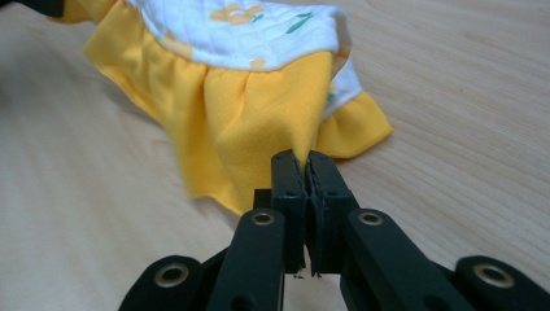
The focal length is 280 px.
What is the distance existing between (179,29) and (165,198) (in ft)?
0.34

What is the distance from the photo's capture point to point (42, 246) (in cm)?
17.3

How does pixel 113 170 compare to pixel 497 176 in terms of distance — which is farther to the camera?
pixel 113 170

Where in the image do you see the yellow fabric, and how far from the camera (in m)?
[260,109], 0.121 m

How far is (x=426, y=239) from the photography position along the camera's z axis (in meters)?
0.14

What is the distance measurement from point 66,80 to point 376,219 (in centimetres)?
31.8

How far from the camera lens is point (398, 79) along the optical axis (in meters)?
0.20

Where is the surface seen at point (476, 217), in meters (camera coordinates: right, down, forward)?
(0.103, 0.031, 0.142)

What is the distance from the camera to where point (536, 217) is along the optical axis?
0.14 meters

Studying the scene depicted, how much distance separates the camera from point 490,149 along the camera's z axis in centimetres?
16.1

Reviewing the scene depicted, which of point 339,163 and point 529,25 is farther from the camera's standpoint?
point 529,25

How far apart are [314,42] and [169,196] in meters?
0.13

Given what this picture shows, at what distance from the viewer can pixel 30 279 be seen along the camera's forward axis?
0.16 m

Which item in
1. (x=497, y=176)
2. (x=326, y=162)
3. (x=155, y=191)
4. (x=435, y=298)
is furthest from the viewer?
(x=155, y=191)

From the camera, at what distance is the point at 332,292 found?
0.13 metres

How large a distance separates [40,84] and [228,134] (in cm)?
26.6

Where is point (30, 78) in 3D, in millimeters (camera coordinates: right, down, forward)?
(-250, -79, 287)

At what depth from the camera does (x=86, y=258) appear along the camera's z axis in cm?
16.4
